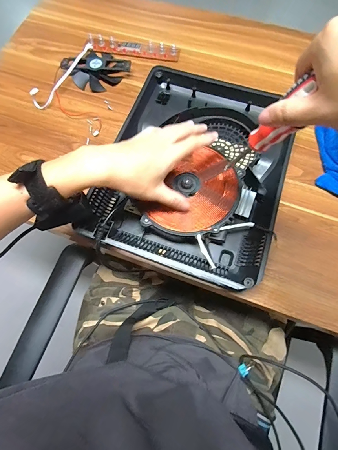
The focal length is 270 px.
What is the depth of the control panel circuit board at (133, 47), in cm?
58.4
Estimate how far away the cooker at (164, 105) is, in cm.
44.5
